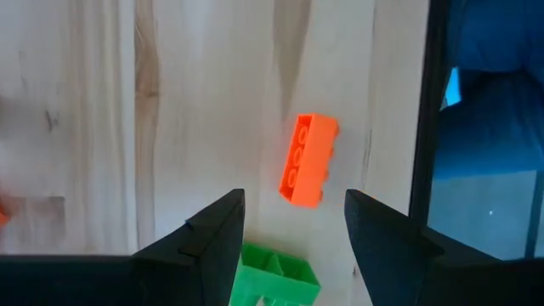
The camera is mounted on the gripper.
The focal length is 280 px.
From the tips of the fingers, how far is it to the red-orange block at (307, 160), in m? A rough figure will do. 0.08
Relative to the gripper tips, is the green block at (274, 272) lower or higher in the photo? lower
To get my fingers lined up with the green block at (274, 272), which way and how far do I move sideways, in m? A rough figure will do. left by 0.01
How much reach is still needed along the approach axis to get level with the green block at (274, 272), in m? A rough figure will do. 0.06
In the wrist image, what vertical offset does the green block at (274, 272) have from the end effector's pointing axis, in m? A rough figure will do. down by 0.09
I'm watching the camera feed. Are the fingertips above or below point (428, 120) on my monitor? below
